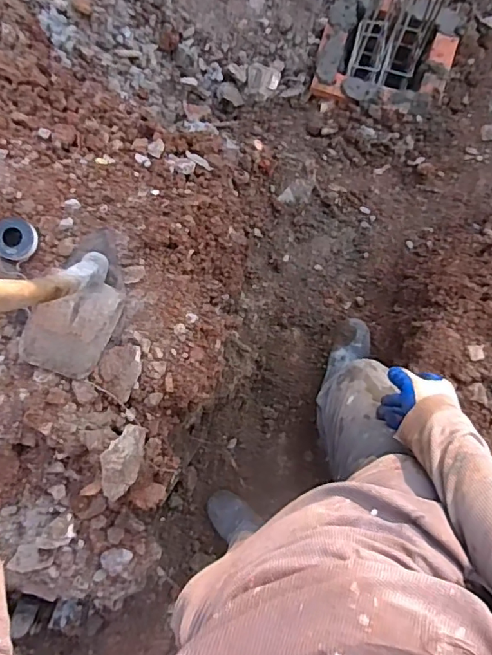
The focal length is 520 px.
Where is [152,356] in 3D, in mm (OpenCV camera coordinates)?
(-186, 57, 1026)

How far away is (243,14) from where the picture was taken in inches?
62.64

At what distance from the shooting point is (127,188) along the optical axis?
3.869 ft

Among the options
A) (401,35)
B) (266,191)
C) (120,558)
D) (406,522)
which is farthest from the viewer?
(401,35)

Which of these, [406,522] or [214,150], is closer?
[406,522]

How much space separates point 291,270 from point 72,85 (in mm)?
717

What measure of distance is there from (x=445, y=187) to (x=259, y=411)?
860 mm

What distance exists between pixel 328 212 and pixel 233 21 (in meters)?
0.691

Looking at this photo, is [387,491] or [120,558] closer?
[387,491]

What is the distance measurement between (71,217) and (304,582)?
3.048ft

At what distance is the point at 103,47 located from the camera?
4.629ft

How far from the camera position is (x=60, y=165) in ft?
3.777

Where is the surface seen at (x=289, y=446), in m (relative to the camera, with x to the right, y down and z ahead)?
(0.111, 0.304, 1.320)

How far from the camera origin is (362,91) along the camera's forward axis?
1.563 m

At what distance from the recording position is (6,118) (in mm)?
1153

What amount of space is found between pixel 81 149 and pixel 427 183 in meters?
0.977

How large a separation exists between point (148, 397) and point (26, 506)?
38.6cm

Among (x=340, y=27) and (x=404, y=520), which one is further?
(x=340, y=27)

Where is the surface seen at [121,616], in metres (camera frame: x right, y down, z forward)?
(-0.299, 0.694, 1.242)

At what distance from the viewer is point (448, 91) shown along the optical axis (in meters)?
1.583

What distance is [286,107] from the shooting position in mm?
1566

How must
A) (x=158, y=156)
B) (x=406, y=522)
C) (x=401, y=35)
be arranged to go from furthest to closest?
(x=401, y=35)
(x=158, y=156)
(x=406, y=522)

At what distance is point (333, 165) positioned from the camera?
150.2 cm
